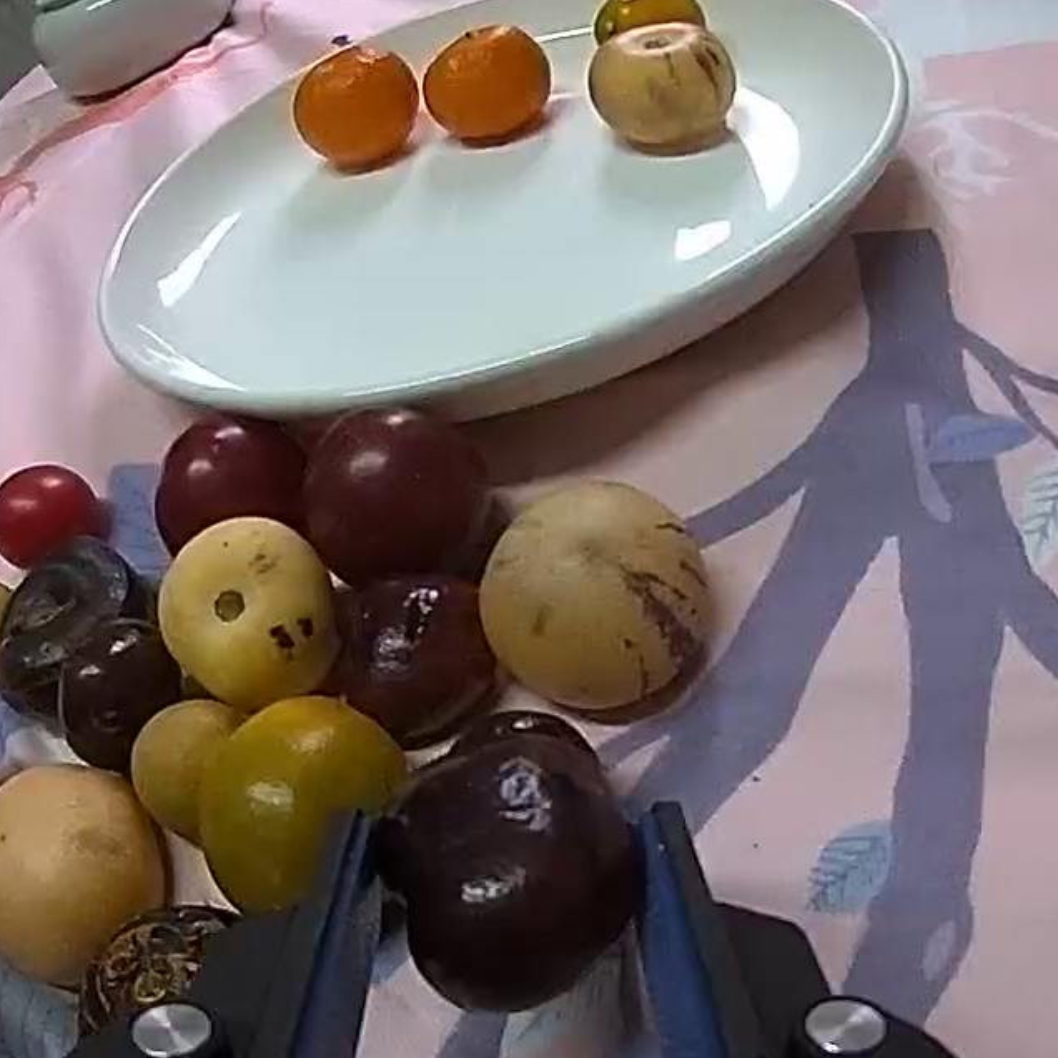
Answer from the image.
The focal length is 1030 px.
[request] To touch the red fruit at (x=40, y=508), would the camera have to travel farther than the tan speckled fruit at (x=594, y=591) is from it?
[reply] yes
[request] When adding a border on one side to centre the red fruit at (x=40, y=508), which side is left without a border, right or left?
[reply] right
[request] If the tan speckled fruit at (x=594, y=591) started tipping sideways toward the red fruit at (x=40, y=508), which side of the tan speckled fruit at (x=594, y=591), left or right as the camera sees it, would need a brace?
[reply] left
